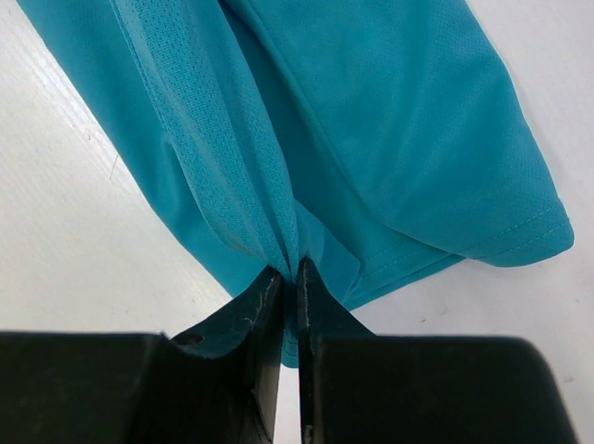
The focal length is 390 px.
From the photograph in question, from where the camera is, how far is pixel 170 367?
0.111 feet

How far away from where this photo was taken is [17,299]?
0.242m

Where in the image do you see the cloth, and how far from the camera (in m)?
[359,111], 0.185 m

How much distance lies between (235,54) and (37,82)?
13.6 cm

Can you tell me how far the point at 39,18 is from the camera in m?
0.192

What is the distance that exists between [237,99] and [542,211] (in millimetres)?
138

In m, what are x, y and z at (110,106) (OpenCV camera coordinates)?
(-0.094, -0.058, 0.199)

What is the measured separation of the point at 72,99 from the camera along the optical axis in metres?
0.208

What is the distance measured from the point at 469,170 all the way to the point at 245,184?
0.345ft

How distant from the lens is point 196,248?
0.211 meters

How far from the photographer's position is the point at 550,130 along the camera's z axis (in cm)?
18.6

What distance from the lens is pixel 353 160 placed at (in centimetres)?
19.0

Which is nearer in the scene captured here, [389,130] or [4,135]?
[389,130]

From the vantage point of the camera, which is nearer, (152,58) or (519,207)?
(152,58)

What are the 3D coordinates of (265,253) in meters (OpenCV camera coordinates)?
(-0.011, 0.011, 0.139)

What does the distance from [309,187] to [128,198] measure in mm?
101

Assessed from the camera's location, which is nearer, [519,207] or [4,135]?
[519,207]

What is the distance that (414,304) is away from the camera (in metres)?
0.215
